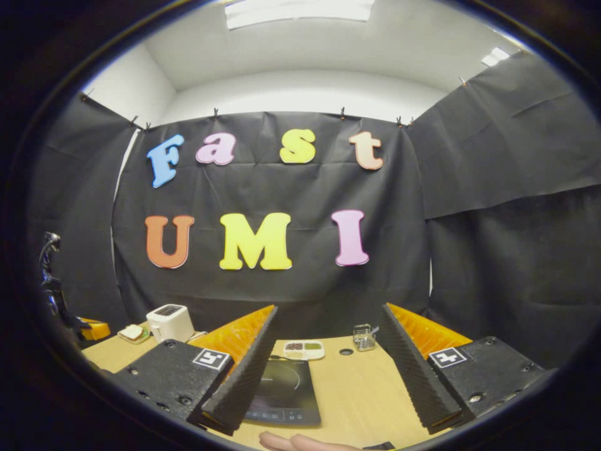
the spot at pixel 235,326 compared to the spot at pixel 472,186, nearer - The spot at pixel 235,326
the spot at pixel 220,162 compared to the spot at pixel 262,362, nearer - The spot at pixel 262,362
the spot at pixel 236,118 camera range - 103.1 centimetres
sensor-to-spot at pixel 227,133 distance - 102.0 centimetres
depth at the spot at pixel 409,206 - 96.1 centimetres
